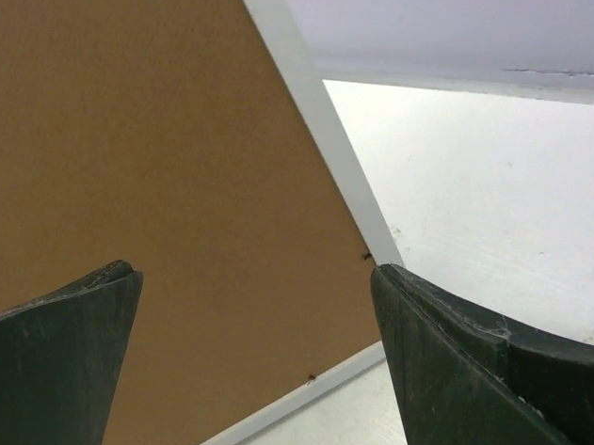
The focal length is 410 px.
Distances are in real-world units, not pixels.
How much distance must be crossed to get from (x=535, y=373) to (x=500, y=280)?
0.320m

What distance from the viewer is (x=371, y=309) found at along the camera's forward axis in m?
0.313

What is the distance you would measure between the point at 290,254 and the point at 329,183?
0.173 feet

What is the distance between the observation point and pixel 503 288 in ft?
1.151

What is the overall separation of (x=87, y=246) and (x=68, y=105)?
7.8 centimetres

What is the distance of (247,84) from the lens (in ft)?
0.699

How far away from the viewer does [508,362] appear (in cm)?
7.2

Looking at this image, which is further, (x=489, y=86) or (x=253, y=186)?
(x=489, y=86)

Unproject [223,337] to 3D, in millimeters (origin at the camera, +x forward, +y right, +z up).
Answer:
(280, -51, -80)

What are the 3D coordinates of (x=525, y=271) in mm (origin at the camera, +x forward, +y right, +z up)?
(353, 188, -40)

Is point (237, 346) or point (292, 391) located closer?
point (237, 346)

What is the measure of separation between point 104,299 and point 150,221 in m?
0.124

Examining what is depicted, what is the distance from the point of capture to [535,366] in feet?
0.214

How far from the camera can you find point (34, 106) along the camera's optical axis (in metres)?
0.186

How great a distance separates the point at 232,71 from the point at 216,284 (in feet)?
0.429

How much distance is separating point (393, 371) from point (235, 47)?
16.5cm

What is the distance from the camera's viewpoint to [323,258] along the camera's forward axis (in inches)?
10.94

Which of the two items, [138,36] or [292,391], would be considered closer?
[138,36]

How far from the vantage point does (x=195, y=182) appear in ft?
0.747

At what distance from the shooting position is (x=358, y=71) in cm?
60.7

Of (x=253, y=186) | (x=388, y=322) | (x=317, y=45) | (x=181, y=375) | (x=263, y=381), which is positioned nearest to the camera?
(x=388, y=322)

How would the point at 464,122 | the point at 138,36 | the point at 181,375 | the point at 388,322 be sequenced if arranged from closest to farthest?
the point at 388,322
the point at 138,36
the point at 181,375
the point at 464,122

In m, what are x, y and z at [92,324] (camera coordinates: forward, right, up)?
(0.103, -0.054, -0.027)
